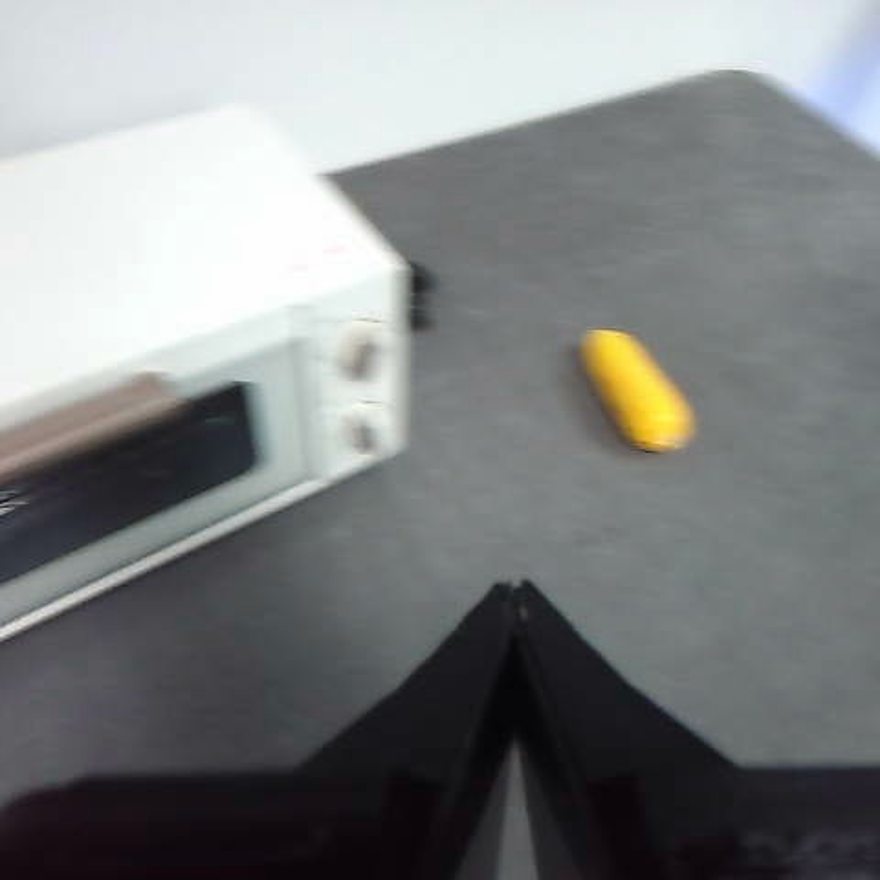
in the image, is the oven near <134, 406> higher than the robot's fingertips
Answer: yes
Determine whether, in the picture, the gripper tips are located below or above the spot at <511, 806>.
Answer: above
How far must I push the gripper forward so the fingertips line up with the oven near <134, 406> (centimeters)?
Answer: 28.8 cm
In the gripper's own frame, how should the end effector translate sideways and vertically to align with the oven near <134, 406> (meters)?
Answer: left 0.187 m, then down 0.057 m
